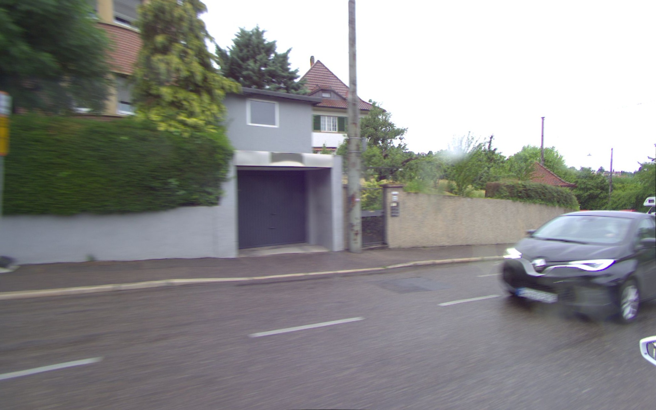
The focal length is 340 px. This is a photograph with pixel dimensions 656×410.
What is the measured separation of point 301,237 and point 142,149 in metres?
5.18

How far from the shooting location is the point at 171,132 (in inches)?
300

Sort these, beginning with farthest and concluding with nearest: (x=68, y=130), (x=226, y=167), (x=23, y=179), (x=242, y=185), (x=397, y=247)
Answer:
(x=397, y=247) > (x=242, y=185) > (x=226, y=167) > (x=68, y=130) > (x=23, y=179)

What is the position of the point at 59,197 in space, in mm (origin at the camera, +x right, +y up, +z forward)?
(-5259, 175, 6523)

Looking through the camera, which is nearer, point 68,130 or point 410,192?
point 68,130

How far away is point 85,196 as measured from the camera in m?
6.74

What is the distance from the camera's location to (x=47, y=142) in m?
6.42

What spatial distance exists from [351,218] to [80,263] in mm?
6433

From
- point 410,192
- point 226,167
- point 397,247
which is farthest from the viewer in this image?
point 410,192

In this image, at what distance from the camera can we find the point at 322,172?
1006 centimetres

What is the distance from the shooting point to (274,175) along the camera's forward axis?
10274mm

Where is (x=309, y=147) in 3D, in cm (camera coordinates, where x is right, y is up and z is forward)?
(-73, 196, 1143)

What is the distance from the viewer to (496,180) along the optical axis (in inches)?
568

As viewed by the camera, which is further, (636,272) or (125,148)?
(125,148)

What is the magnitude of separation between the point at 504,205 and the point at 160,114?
13.1 meters

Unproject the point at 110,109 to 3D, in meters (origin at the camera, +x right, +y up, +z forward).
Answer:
(-7.33, 3.15, 11.22)

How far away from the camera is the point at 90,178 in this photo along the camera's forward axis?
22.1 feet

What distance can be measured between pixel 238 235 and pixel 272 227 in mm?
1068

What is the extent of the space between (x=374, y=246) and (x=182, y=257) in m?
5.55

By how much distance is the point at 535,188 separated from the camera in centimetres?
1544

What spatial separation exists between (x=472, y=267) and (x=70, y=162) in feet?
30.3

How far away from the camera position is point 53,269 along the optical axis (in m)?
6.54

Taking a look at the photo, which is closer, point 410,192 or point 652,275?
point 652,275
